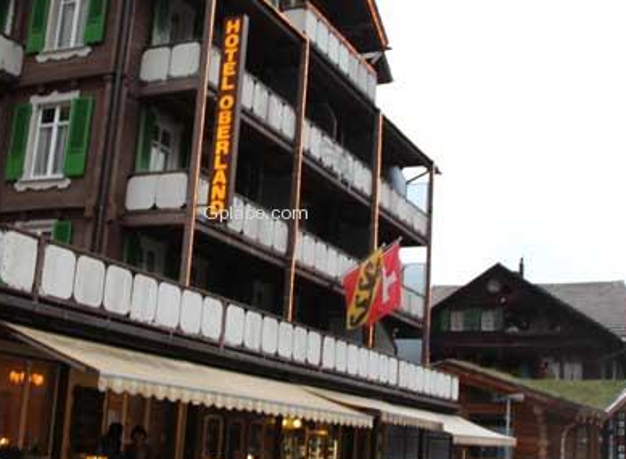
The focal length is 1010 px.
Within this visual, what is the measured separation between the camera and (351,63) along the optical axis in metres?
34.2

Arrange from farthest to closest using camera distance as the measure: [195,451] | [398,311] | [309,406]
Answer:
[398,311] > [195,451] > [309,406]

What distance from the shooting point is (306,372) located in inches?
1090

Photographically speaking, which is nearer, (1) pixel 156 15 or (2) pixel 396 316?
(1) pixel 156 15

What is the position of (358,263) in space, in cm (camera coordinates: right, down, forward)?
(147, 110, 3312)

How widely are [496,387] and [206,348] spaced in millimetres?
22805

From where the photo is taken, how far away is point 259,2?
27.4m

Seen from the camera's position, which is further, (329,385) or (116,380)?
(329,385)

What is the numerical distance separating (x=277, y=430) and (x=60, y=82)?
1010cm

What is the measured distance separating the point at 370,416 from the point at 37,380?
8582 mm

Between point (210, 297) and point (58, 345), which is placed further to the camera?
point (210, 297)

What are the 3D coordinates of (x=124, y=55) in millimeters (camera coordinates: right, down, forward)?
(-4549, -4200, 24448)

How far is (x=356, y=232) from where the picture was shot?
37506mm

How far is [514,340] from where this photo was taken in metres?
59.9

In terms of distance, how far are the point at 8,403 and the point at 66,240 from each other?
4.11 metres

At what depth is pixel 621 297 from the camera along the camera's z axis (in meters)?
63.4

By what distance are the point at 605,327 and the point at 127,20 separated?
4226cm

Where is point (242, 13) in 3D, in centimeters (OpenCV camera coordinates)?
(-198, -604, 2830)

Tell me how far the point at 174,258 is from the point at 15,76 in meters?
6.14

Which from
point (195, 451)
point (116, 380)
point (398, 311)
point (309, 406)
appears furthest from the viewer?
point (398, 311)

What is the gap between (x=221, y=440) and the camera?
28535 millimetres

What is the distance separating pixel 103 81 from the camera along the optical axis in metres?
24.3

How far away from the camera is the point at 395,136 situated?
124 feet
